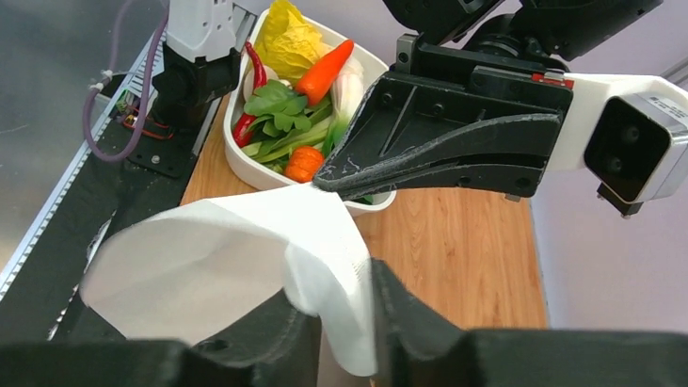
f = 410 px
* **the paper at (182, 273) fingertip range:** 0.054m.
